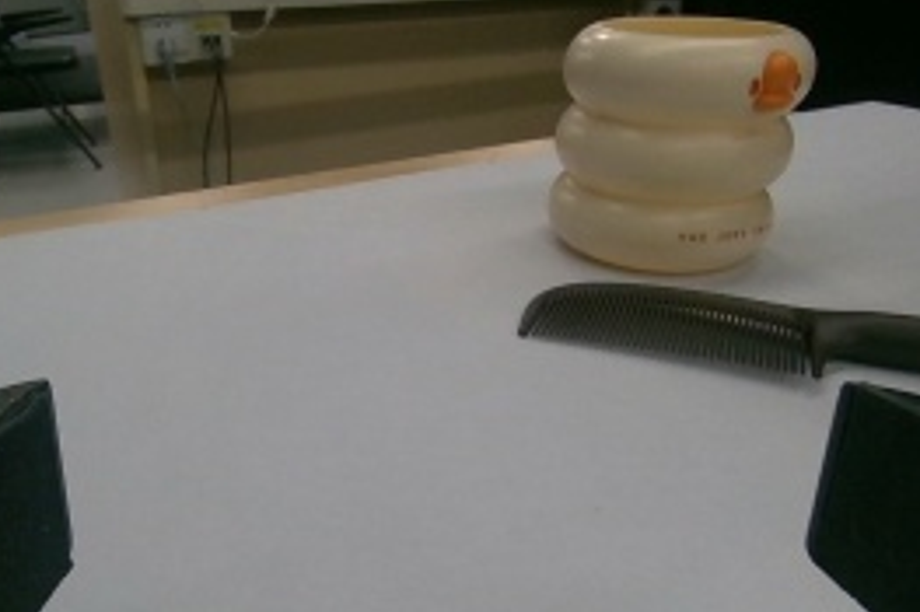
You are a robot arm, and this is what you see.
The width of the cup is 99 mm.
